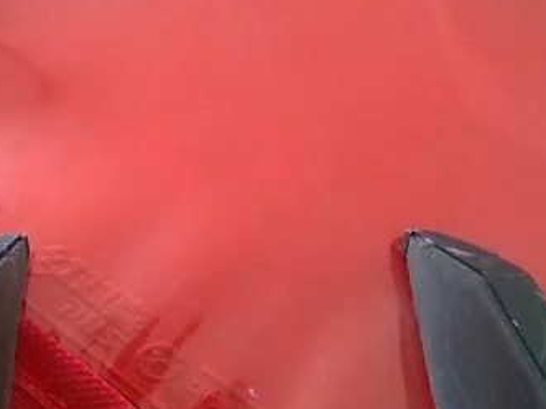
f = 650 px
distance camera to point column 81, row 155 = 5 inches.
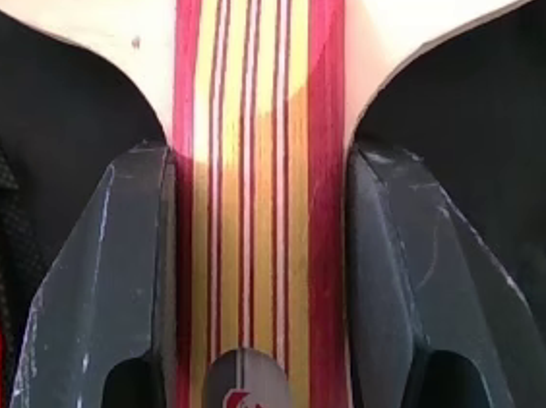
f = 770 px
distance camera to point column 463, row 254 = 3 inches.
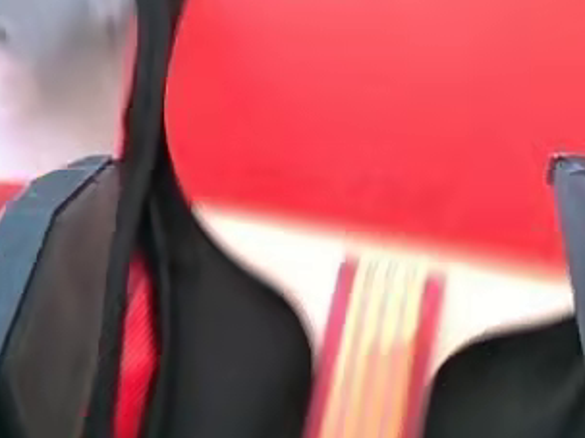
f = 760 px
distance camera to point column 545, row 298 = 7 inches.
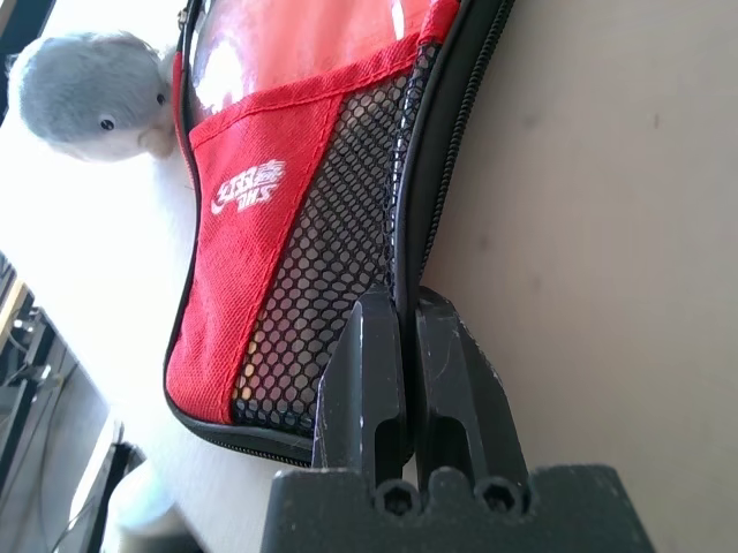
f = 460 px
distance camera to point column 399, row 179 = 4 inches.
